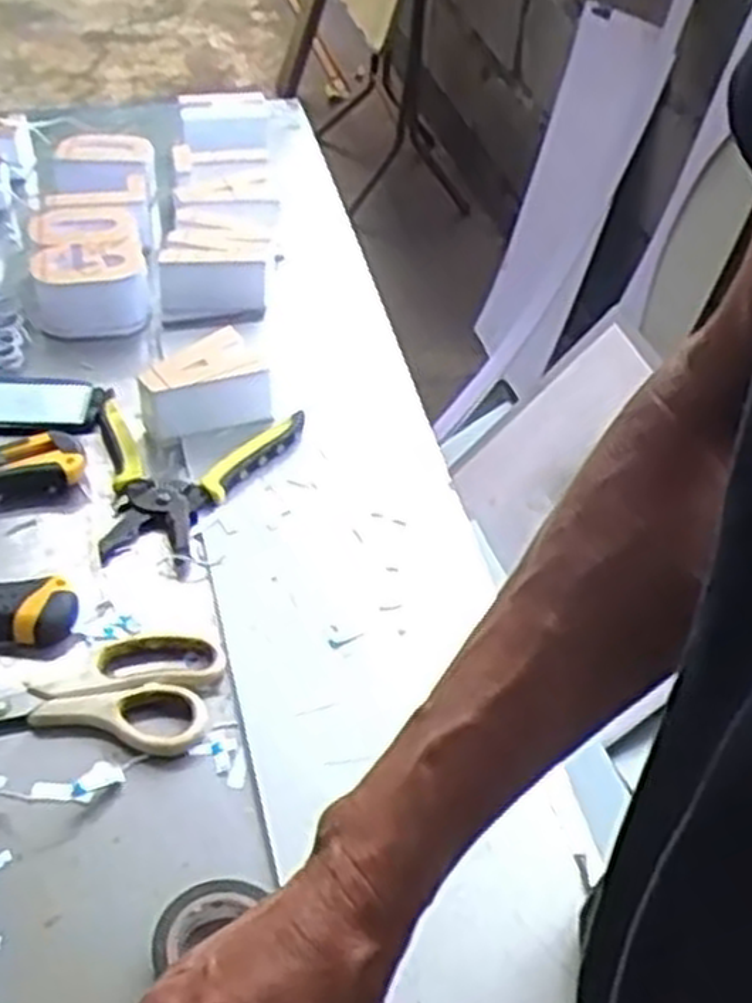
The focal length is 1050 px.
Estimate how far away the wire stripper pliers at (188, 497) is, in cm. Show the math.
Opposite edges: (101, 428), (303, 428)
True size across the view ~ 13.2 cm
Apparent size = 303 - 101 = 202 px
Depth = focal length * true size / apparent size = 1050 * 13.2 / 202 = 68.6 cm
